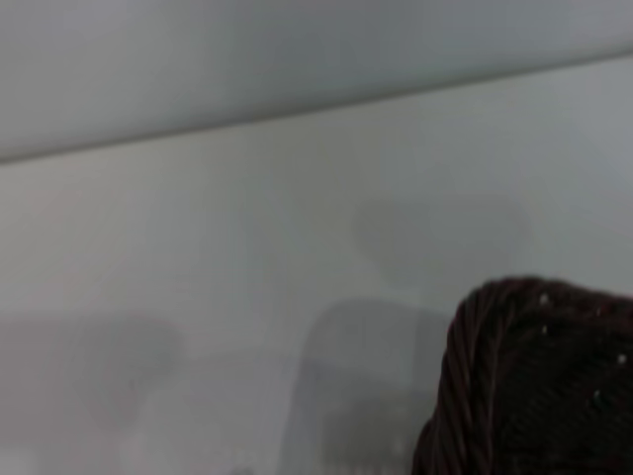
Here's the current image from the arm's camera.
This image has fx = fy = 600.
From the viewpoint of this shot, is pixel x=552, y=75 under 20 centimetres away? No
So is pixel x=397, y=241 further from the camera than 20 centimetres, would you say? Yes
When you look at this picture and think about how far things are from the camera, which would you say is nearer, pixel x=506, y=46 or pixel x=327, y=35? Pixel x=327, y=35
pixel x=138, y=365 further than 10 centimetres from cam Yes
Let me know the depth of pixel x=304, y=243. (in centimetres) A rough figure will do. About 33 centimetres
